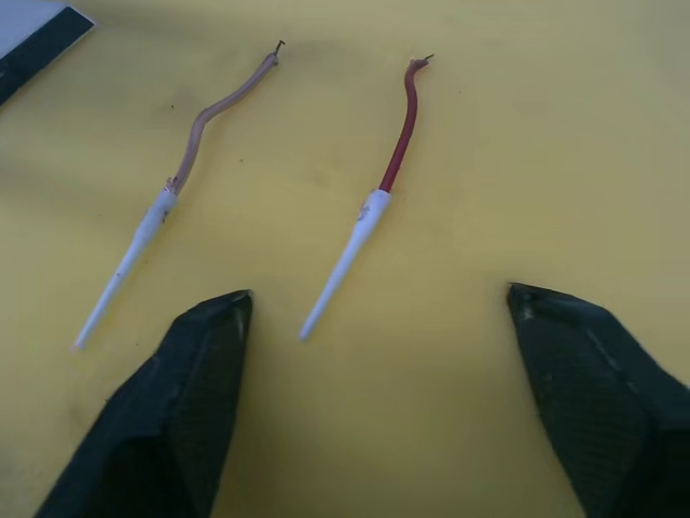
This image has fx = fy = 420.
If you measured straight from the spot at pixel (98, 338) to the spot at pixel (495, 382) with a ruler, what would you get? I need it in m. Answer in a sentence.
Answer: The estimated distance from the spot at pixel (495, 382) to the spot at pixel (98, 338) is 0.093 metres.
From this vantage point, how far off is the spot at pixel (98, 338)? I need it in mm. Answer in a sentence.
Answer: The spot at pixel (98, 338) lies at roughly 101 millimetres from the camera.
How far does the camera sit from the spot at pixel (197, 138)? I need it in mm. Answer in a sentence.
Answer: The depth of the spot at pixel (197, 138) is 124 millimetres.
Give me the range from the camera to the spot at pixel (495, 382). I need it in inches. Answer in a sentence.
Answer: The spot at pixel (495, 382) has a depth from the camera of 3.7 inches.
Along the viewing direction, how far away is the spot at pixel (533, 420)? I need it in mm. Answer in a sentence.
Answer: The z-distance from the camera to the spot at pixel (533, 420) is 88 millimetres.
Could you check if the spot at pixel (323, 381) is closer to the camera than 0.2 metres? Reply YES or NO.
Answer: YES
